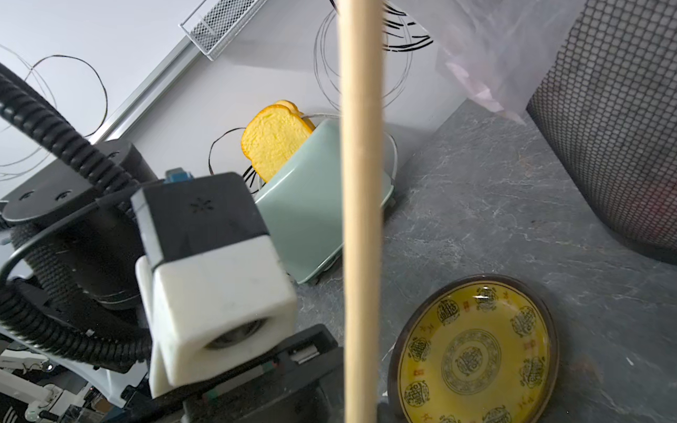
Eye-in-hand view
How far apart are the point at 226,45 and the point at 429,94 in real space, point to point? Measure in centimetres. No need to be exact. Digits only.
38
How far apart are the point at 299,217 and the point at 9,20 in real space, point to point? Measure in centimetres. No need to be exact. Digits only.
51
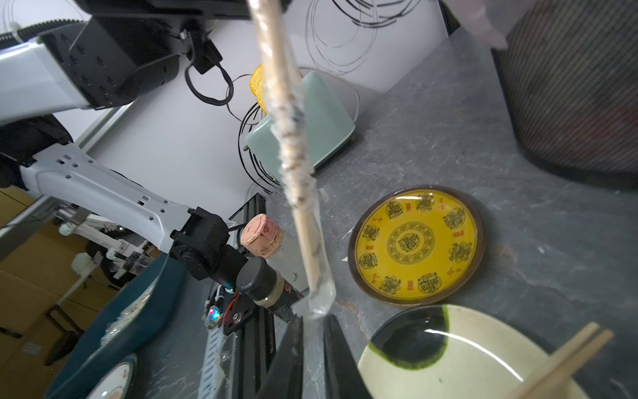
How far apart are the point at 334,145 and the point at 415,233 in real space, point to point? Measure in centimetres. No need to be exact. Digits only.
29
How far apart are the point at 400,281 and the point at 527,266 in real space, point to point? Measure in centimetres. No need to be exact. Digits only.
11
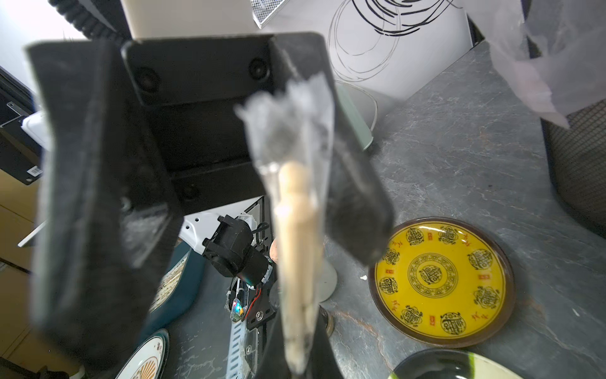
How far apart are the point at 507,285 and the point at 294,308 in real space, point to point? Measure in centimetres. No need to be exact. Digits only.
26
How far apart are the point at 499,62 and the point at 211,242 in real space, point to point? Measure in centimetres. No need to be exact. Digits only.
40
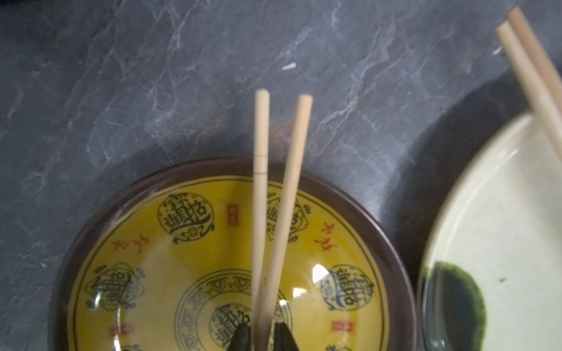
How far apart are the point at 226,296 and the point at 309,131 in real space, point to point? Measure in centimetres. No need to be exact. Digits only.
8
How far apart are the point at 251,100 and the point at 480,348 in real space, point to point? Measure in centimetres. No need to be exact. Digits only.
15
